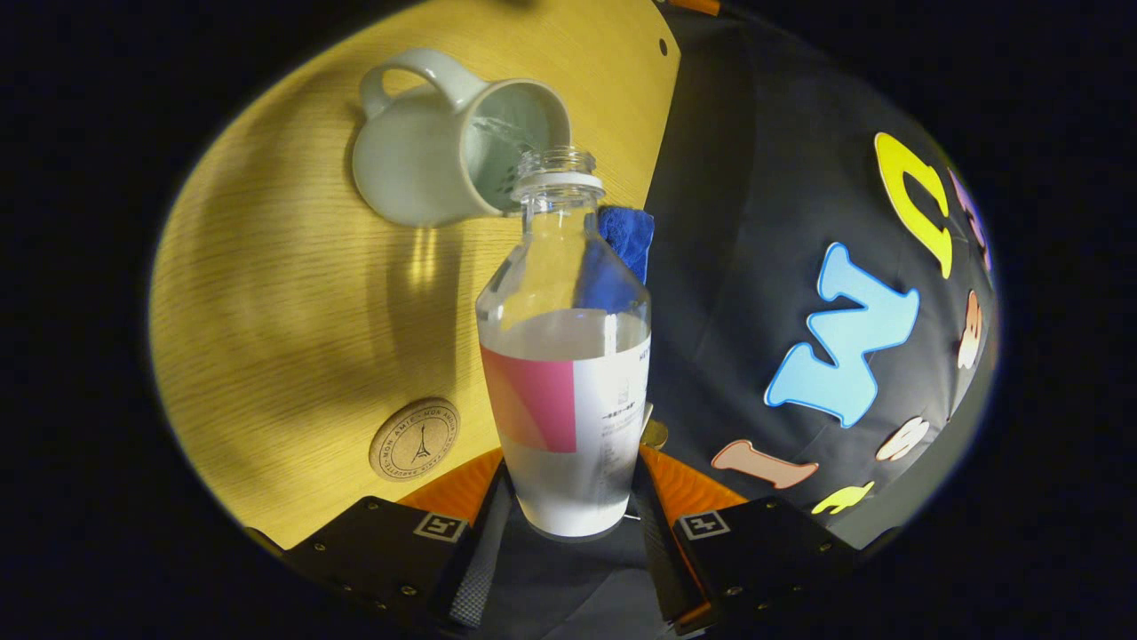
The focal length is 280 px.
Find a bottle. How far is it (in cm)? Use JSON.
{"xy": [562, 308], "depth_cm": 7.1}
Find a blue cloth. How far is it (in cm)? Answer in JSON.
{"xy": [625, 225], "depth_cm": 34.7}
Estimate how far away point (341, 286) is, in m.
0.118
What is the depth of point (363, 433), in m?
0.157
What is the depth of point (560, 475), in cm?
8.4
